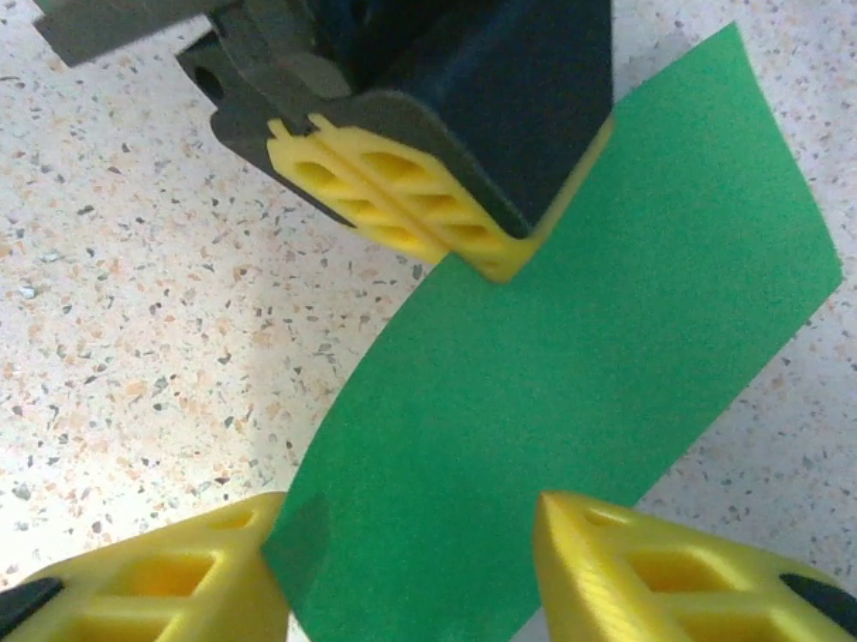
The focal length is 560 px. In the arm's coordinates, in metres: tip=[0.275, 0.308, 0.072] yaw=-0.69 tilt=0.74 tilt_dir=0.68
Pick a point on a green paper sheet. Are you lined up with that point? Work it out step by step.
Green paper sheet: at (576, 376)
Spot straight below the gripper: (376, 499)
Error right in the picture ≈ 0.054 m
Error up in the picture ≈ 0.033 m
Picture right, in the arm's axes = (cos(yaw), sin(yaw)) = (cos(-0.69), sin(-0.69)) = (0.771, -0.637)
Picture up, in the arm's axes = (-sin(yaw), cos(yaw)) = (0.637, 0.771)
Move = error right × picture right + error up × picture up = 0.054 × (0.771, -0.637) + 0.033 × (0.637, 0.771) = (0.063, -0.009) m
New position = tip + move = (0.275, 0.308) + (0.063, -0.009) = (0.338, 0.299) m
Distance to move = √(0.063² + (-0.009)²) = 0.064 m
Lined up (within 0.02 m)? 0.064 ≥ 0.02, so no
